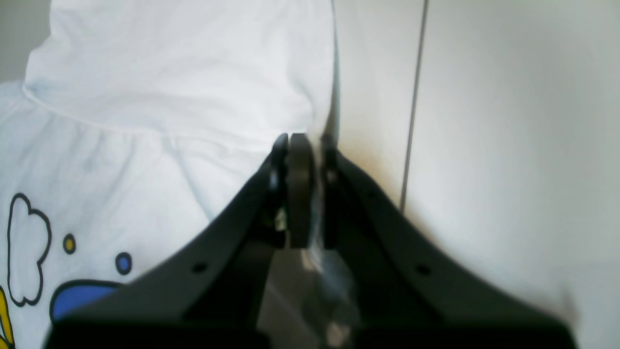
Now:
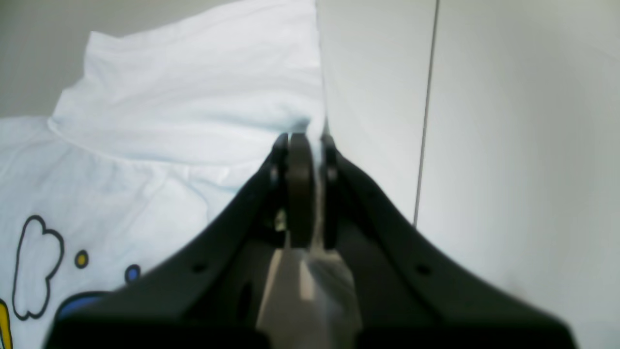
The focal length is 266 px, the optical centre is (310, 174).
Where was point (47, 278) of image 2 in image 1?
[38, 263]
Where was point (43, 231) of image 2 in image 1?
[29, 212]
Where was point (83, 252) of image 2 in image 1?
[70, 236]
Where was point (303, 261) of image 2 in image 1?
hidden
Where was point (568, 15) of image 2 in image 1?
out of view
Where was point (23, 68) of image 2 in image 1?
out of view
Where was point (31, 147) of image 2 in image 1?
[8, 118]
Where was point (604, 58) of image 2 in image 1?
out of view
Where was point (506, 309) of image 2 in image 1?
on the gripper
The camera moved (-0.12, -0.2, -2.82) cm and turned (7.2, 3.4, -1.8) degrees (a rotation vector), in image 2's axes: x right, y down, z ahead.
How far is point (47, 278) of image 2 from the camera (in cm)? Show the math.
In image 1: (38, 263)
Lens distortion: small
With the camera's turn undone = (38, 263) rotated by (-7.2, -3.4, 1.8) degrees = (-16, 300)
Parallax in x = -16 − 47 = -63 px
Pixels from centre = -16 − 310 = -326 px
Depth = (focal length × move right − pixels from centre × move ahead) / parallax = (266 × (-0.12) − (-326) × (-2.82)) / (-63) = (-31.92 − 919.32) / (-63) = -951.24 / (-63) = 15.1 cm
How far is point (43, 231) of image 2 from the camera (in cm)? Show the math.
In image 1: (29, 212)
Lens distortion: small
With the camera's turn undone = (29, 212) rotated by (-7.2, -3.4, 1.8) degrees = (-16, 241)
Parallax in x = -16 − 43 = -59 px
Pixels from centre = -16 − 310 = -326 px
Depth = (focal length × move right − pixels from centre × move ahead) / parallax = (266 × (-0.12) − (-326) × (-2.82)) / (-59) = (-31.92 − 919.32) / (-59) = -951.24 / (-59) = 16.1 cm
